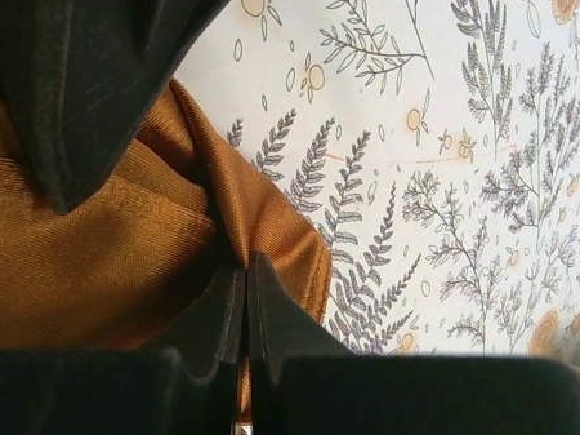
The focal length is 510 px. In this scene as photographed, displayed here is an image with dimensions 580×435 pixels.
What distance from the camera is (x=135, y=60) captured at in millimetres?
87

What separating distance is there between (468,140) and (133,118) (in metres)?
0.17

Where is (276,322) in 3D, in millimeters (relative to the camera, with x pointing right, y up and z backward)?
(-3, -19, -93)

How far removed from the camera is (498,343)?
313mm

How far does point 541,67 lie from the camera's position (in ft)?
0.84

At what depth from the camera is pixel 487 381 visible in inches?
1.36

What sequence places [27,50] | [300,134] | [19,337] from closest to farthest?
[27,50] → [19,337] → [300,134]

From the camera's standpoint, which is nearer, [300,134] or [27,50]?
[27,50]

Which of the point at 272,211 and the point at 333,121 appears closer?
the point at 272,211

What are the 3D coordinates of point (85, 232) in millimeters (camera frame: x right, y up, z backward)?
(-47, -4, -114)

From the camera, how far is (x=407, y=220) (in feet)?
0.72

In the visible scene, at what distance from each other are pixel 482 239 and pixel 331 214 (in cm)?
11.4

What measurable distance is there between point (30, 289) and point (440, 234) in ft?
0.59

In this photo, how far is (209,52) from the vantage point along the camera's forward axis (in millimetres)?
137

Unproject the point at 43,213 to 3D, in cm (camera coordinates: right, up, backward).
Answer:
(-5.4, 0.1, -10.7)

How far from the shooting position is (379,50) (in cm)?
18.0

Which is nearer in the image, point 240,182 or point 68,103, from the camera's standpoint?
point 68,103

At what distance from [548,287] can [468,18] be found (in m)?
0.20

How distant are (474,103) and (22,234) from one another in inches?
7.59

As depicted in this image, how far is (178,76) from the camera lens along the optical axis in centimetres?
13.3

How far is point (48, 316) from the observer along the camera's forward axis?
11.4cm

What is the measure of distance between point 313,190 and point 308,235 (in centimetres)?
2.2

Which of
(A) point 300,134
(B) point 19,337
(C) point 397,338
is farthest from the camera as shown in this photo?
(C) point 397,338
